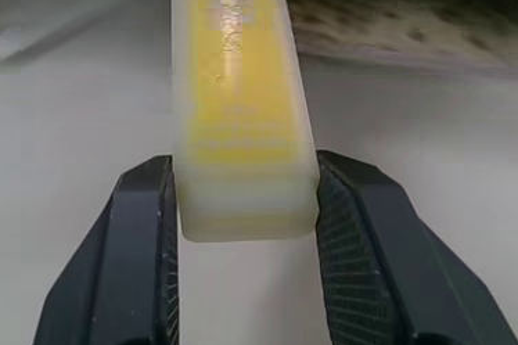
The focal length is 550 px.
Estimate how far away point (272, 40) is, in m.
0.10
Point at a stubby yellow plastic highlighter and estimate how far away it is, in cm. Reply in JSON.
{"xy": [245, 165], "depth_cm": 8.8}
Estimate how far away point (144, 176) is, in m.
0.09
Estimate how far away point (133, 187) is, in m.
0.08
